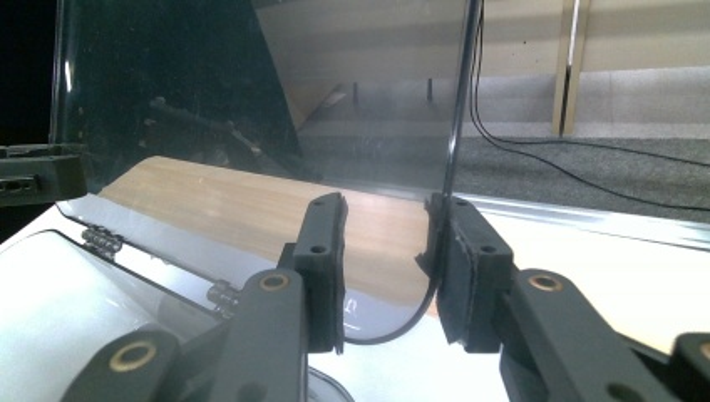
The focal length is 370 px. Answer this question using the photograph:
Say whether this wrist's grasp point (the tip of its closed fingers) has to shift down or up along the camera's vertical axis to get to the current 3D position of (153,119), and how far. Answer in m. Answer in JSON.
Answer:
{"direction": "up", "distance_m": 0.048}

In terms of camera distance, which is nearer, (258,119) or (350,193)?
(350,193)

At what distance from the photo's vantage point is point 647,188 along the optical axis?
103.3cm

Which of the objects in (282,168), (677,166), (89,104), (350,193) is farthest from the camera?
(677,166)

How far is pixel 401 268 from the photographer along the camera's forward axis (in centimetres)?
10.3

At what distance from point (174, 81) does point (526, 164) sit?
1.25m

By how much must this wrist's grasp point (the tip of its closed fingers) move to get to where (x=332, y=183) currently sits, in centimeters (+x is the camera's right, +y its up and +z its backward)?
(-1.6, 1.2, -1.5)

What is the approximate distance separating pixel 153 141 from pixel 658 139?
144.9 cm

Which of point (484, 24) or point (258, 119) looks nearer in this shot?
point (258, 119)

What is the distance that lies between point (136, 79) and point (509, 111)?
59.52 inches

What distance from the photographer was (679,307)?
0.19 metres

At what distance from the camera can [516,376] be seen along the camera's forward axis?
0.222 ft

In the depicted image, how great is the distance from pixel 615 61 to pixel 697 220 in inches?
19.20

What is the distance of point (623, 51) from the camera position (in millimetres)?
1023

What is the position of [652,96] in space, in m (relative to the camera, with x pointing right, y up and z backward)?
(1.066, 0.372, -1.291)

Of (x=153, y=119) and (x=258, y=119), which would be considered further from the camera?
(x=153, y=119)

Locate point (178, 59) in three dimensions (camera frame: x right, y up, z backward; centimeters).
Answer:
(-8.3, 6.7, -17.1)

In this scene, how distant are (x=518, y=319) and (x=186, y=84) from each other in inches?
6.71

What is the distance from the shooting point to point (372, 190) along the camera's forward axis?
110mm

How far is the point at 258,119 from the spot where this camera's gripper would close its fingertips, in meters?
0.07

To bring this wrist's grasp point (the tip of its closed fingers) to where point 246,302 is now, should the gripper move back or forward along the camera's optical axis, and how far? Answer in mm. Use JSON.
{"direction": "back", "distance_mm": 48}

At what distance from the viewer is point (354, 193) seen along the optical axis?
0.12m

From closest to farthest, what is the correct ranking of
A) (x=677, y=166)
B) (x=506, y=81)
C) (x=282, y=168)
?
(x=282, y=168) < (x=677, y=166) < (x=506, y=81)

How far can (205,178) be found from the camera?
17.6cm

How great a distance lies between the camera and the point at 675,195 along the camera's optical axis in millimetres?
994

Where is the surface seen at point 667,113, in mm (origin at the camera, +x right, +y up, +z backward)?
(1056, 294, -1218)

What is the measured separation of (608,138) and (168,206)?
141.5cm
